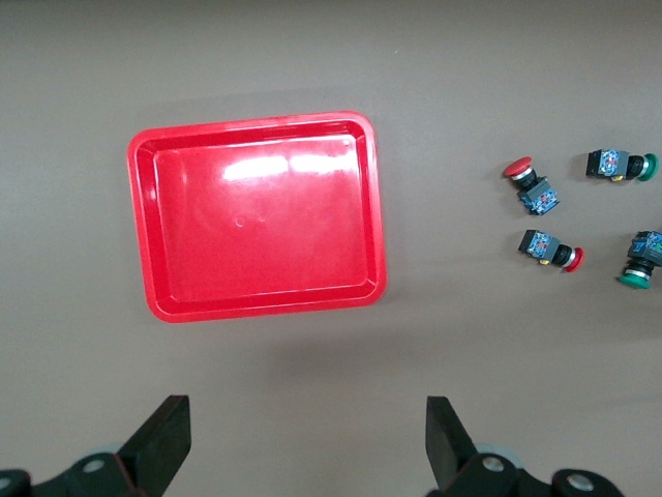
How far from the camera would you say the surface at (189,313) is?
[A] 42 in [B] 22 in
[B]
Quick one: depth of the surface at (462,91)?
[A] 46 in [B] 22 in
[B]
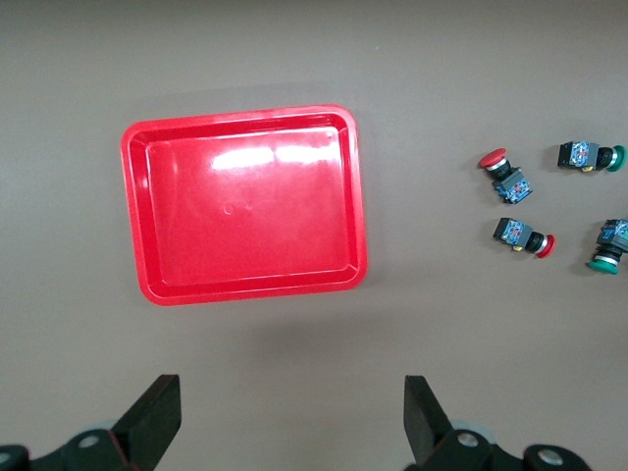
How far from the camera would you say the red tray seen at (246,216) is?
[A] 22 in [B] 13 in
[A]
Quick one: depth of the surface at (47,244)?
[A] 13 in [B] 22 in
[B]
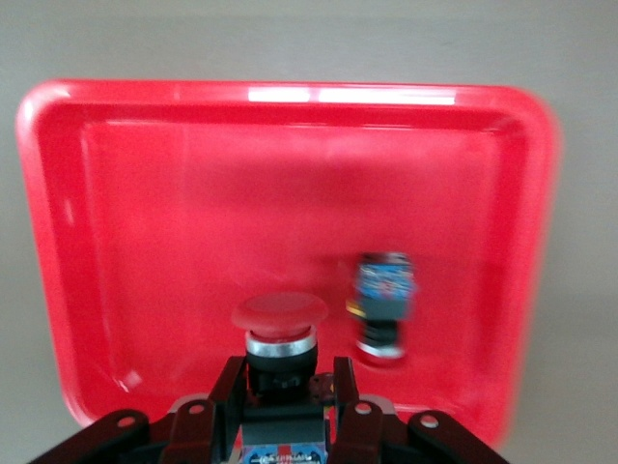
How far from the camera would you say the surface at (187,341) is?
[A] 35 in [B] 20 in [C] 12 in [D] 7 in
[C]
Quick one: depth of the red-capped button seen at (279,333)?
[A] 21 in [B] 11 in [C] 5 in
[C]
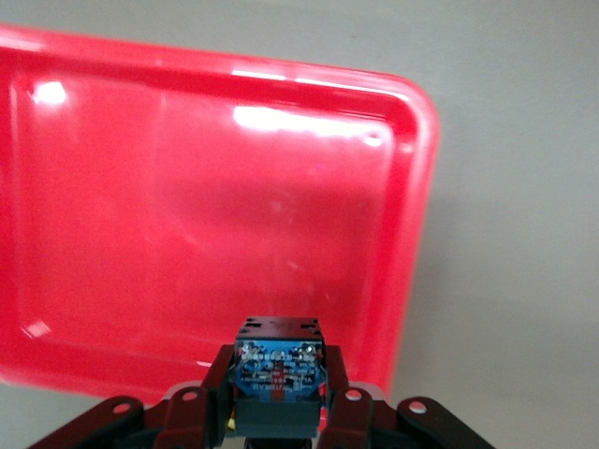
How far from the camera would you say the surface at (277,352) is?
[A] 9 in [B] 16 in [C] 3 in [D] 5 in
[D]
Quick one: depth of the red tray seen at (401,123)?
[A] 3 in [B] 2 in [C] 5 in [D] 10 in
[D]
